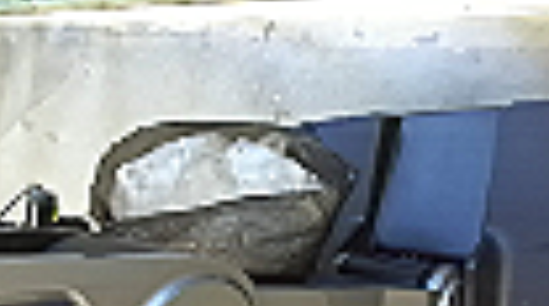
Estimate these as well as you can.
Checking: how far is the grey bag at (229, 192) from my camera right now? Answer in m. The depth is 0.538 m.
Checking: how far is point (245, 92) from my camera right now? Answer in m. The depth is 1.396 m.
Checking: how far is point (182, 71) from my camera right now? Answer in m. The depth is 1.659 m.
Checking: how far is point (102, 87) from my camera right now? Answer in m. The depth is 2.071 m.
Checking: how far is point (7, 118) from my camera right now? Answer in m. The depth is 2.876 m.
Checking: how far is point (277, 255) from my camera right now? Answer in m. The depth is 0.563 m.
